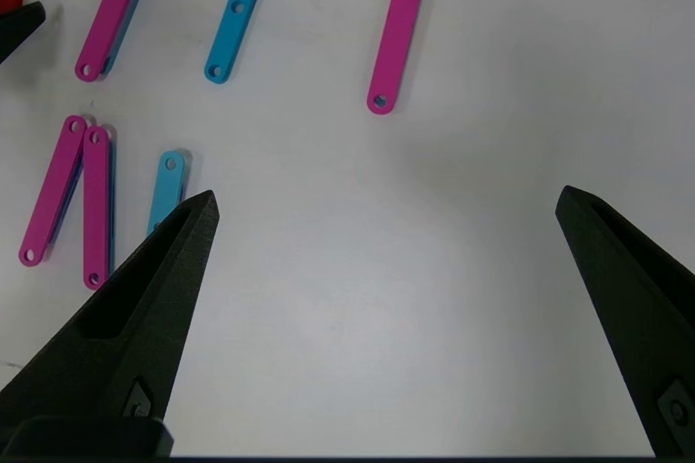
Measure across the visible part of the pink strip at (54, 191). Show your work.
Real size ≈ 12.9 cm
Endpoints: (28, 266), (81, 117)
Size in the image = √((81 − 28)² + (266 − 117)²) = 158 px
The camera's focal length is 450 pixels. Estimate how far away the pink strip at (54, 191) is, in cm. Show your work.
Depth = focal length × real size / size in the image = 450 × 12.9 / 158 = 36.7 cm
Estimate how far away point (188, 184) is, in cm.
34.5
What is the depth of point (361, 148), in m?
0.324
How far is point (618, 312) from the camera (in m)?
0.098
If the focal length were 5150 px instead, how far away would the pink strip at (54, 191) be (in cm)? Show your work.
Depth = focal length × real size / size in the image = 5150 × 12.9 / 158 = 420.5 cm
